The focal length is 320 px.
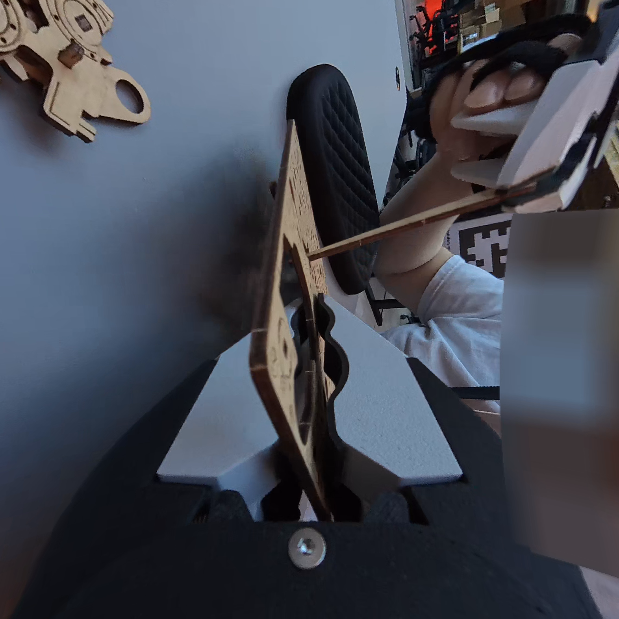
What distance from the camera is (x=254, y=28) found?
195 mm

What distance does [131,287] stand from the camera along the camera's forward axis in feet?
0.387

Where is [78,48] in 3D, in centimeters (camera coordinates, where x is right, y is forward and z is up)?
(-6.0, 8.9, 6.7)

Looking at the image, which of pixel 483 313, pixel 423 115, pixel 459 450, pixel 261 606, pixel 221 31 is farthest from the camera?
pixel 483 313

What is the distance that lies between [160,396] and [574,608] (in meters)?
0.128

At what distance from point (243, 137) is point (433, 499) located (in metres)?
0.188

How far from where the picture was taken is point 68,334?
0.099 metres

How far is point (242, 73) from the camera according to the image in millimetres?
183

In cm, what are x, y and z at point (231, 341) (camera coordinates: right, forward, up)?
(-4.0, 16.4, -1.8)

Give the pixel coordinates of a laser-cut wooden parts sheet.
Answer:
(286, 277)

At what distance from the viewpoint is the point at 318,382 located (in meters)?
0.110

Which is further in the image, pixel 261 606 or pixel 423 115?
pixel 423 115

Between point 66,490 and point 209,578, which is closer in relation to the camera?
point 209,578

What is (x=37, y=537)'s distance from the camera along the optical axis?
0.088 meters

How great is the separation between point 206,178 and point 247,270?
4.9 cm

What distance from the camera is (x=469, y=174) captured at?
0.177 m

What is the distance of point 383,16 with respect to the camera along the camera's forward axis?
0.481 meters

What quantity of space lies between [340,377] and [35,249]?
3.74 inches
